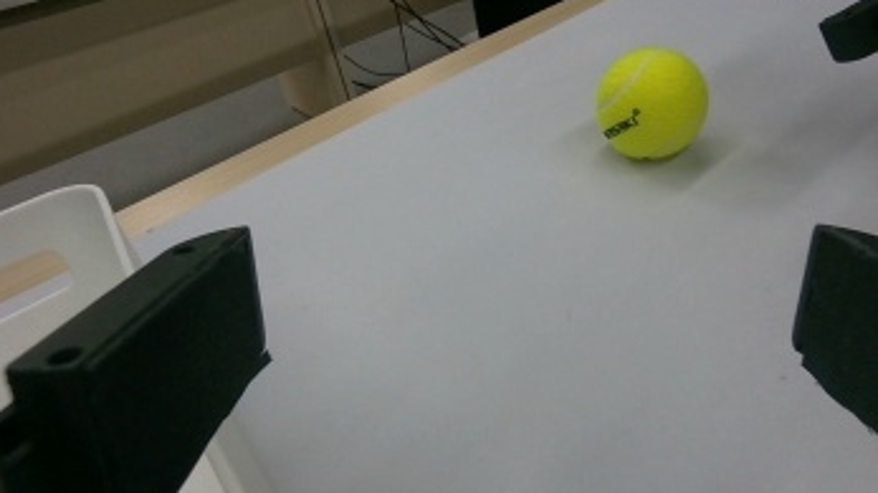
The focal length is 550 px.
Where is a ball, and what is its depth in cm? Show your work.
Location: (651, 102)
Edges: (595, 103), (707, 103)
Size in the image = 707 - 595 = 112 px
Actual size ≈ 6.5 cm
Distance = focal length * actual size / size in the image = 550 * 6.5 / 112 = 31.9 cm
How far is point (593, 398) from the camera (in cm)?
22.4
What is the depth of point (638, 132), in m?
0.329
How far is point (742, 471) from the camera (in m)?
0.192
